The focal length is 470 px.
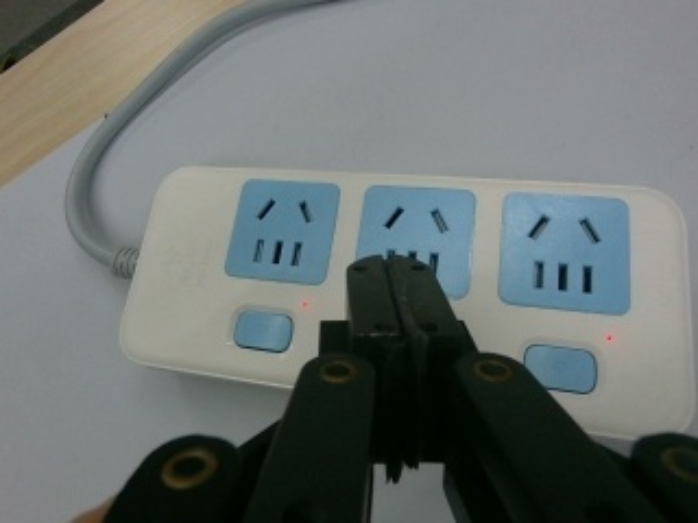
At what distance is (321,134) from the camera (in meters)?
0.20

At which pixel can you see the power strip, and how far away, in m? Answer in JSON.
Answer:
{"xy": [452, 249], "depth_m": 0.138}

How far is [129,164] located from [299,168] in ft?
0.26

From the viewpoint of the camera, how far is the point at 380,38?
0.20 meters

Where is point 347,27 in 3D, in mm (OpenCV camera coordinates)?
(0, -104, 209)

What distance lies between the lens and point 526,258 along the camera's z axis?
0.13 m

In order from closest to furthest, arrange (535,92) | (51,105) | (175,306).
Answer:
(175,306), (535,92), (51,105)

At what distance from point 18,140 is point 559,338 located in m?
0.29

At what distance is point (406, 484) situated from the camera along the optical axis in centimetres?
14.6

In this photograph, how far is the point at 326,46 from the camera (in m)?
0.21

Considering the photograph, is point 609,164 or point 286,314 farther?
point 609,164

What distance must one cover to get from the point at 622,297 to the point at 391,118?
10.9cm

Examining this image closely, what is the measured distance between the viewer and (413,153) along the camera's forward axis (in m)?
0.18

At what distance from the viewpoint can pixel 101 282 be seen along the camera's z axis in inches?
7.56

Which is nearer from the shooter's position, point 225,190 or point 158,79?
point 225,190

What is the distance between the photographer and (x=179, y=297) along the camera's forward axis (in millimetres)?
151

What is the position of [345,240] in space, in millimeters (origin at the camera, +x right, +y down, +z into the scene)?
(-1, -6, 145)

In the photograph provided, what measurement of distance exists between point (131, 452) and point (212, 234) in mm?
85
